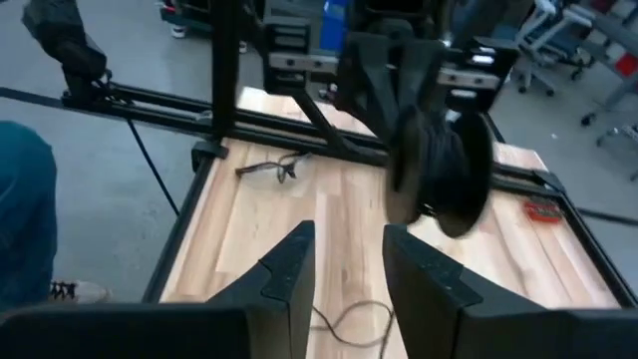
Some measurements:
Moving the gripper 10 cm ahead, are its fingertips left short of the black round spool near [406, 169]?
Options: Yes | No
Answer: No
In this wrist photo, which way must the round disc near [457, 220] be shifted sideways to sit at the horizontal centre?
Options: right | left
Answer: left
Suppose the gripper slides to the right. Is it moving toward the black round spool?
Options: No | Yes
Answer: Yes
If the gripper were moved 8 cm forward, would its fingertips stop short of the round disc?
Options: Yes | No
Answer: No
